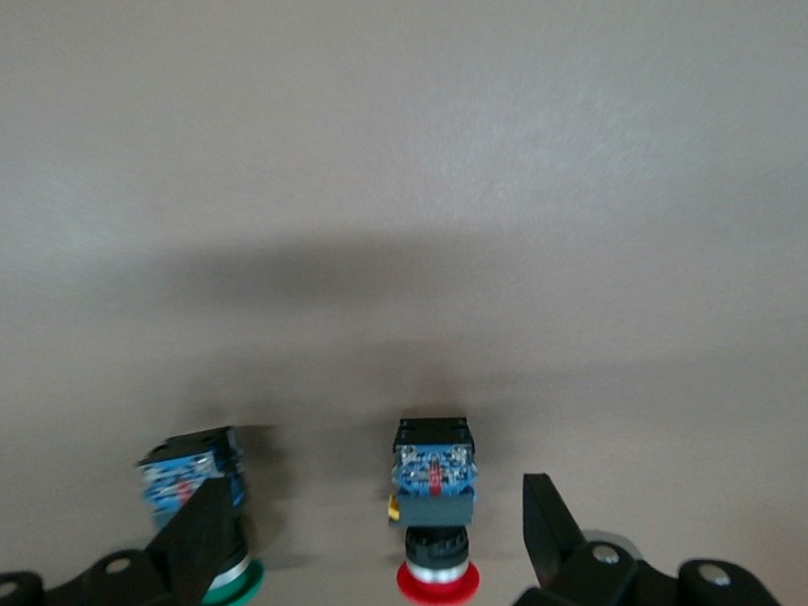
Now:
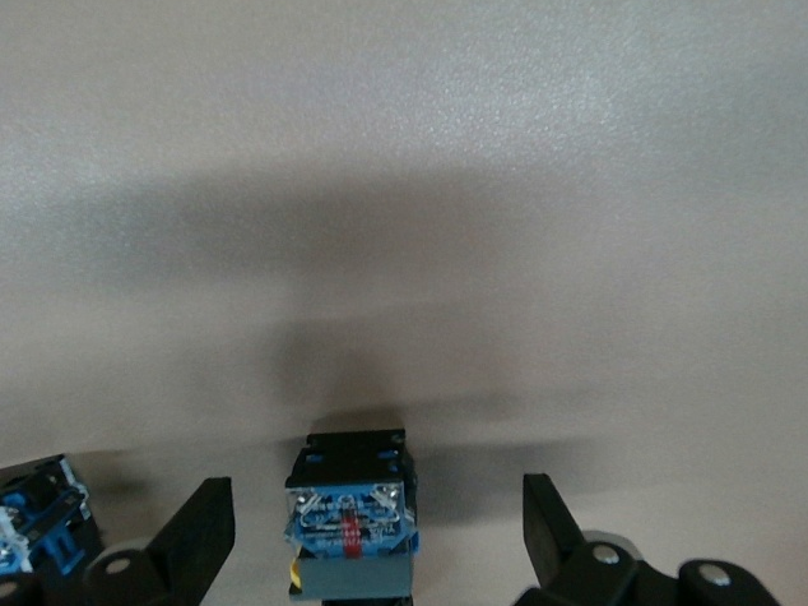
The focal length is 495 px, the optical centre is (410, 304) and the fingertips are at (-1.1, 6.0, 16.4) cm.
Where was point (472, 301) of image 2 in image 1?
[518, 317]
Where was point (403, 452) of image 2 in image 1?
[468, 429]
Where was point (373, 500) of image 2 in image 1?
[451, 455]
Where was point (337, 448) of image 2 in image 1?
[423, 425]
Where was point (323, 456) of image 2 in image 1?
[414, 430]
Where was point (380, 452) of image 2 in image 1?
[453, 429]
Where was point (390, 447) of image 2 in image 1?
[459, 426]
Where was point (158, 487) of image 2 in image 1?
[293, 453]
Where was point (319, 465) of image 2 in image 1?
[413, 434]
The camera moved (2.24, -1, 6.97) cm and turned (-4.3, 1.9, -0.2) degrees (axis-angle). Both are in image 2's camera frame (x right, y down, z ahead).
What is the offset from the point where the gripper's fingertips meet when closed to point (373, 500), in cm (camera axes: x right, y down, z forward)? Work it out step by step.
In image 1: (451, 455)
Lens distortion: small
With the camera's turn undone = (451, 455) rotated by (4.3, -1.9, 0.2) degrees = (433, 415)
Disparity in y = 415 − 500 = -85 px
Pixels from centre = 415 − 304 = 111 px
Depth = (focal length × move down − pixels from centre × move ahead) ÷ disparity = (495 × (-1) − 111 × 6.97) ÷ (-85) = (-495 − 773.67) ÷ (-85) = -1268.67 ÷ (-85) = 14.9 cm
Right of the camera = (x − centre x) × depth ÷ focal length = (373 − 410) × 14.9 ÷ 495 = -1.1 cm
Down from the camera = (y − centre y) × depth ÷ focal length = (500 − 304) × 14.9 ÷ 495 = 5.9 cm
From the fingertips = (right, down, depth) − fingertips = (-1.1, 5.9, 14.9) − (-1.1, 6.0, 16.4) = (0.0, -0.1, -1.5) cm
Would closing now pinch that exact spot? yes
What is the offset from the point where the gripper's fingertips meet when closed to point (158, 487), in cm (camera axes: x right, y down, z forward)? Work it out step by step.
In image 1: (293, 453)
Lens distortion: small
With the camera's turn undone = (293, 453) rotated by (4.3, -1.9, 0.2) degrees = (278, 414)
Disparity in x = 278 − 158 = 120 px
Pixels from centre = 278 − 410 = -132 px
Depth = (focal length × move right − pixels from centre × move ahead) ÷ disparity = (495 × 2.24 − (-132) × 6.97) ÷ 120 = (1108.8 − (-920.04)) ÷ 120 = 2028.84 ÷ 120 = 16.9 cm
Right of the camera = (x − centre x) × depth ÷ focal length = (158 − 410) × 16.9 ÷ 495 = -8.6 cm
Down from the camera = (y − centre y) × depth ÷ focal length = (487 − 304) × 16.9 ÷ 495 = 6.2 cm
From the fingertips = (right, down, depth) − fingertips = (-8.6, 6.2, 16.9) − (-1.1, 6.0, 16.4) = (-7.5, 0.2, 0.5) cm
Would closing now pinch that exact spot? no
